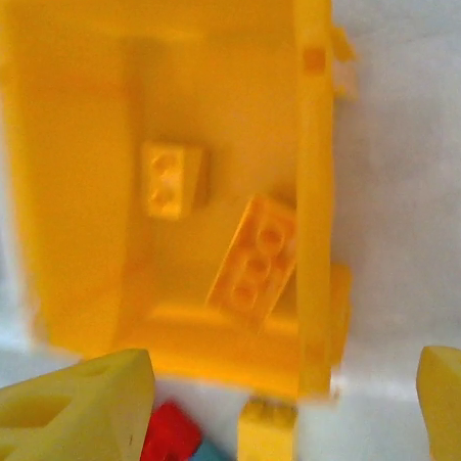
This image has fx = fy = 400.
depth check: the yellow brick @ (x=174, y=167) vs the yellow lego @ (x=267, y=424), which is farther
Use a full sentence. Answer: Of the yellow brick @ (x=174, y=167) and the yellow lego @ (x=267, y=424), the camera is farther from the yellow lego.
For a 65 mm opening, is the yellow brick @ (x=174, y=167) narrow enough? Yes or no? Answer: Yes
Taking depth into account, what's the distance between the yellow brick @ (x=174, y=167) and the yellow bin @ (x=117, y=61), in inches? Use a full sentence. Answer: The Euclidean distance from the yellow brick @ (x=174, y=167) to the yellow bin @ (x=117, y=61) measures 2.1 in.
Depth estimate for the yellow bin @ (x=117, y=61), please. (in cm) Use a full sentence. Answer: Measured from the camera, the yellow bin @ (x=117, y=61) is 18.0 cm away.
